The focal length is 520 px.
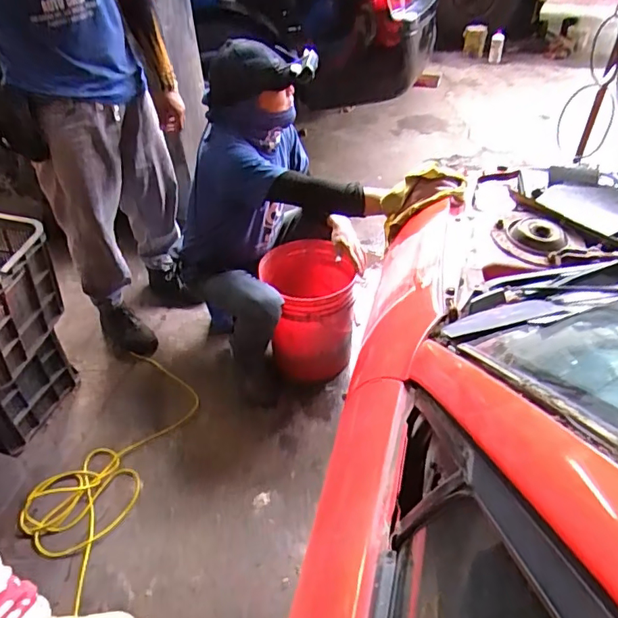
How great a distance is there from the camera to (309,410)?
1.639m

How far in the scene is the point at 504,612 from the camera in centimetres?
63.1

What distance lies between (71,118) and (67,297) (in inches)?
38.57

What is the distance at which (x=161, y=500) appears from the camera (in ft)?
4.911

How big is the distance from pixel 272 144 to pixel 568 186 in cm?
78.7

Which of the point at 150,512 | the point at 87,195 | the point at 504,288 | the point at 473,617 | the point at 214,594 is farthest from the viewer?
the point at 87,195

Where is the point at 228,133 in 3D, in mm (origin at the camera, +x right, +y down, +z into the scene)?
(-222, -483, 1426)

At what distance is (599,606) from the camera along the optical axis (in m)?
0.211

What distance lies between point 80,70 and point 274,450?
1.236 m

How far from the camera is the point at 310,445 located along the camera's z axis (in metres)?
1.589

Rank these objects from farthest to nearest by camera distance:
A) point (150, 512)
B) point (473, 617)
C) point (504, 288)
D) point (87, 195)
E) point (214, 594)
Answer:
1. point (87, 195)
2. point (150, 512)
3. point (214, 594)
4. point (504, 288)
5. point (473, 617)

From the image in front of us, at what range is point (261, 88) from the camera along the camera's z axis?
1.319m

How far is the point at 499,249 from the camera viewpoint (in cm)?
96.7

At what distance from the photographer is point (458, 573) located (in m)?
0.679

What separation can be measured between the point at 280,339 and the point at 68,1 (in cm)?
109.0

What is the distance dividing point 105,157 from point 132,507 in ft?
3.336

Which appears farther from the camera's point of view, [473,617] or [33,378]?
[33,378]

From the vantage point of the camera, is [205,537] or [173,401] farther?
[173,401]

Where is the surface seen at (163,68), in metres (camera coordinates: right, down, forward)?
(-0.428, -0.707, 1.523)

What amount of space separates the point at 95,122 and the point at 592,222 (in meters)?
1.275

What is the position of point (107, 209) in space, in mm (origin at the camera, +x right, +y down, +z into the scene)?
(-632, -311, 1627)

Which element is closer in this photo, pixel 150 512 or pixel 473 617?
pixel 473 617

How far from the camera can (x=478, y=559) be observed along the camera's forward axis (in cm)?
67.4
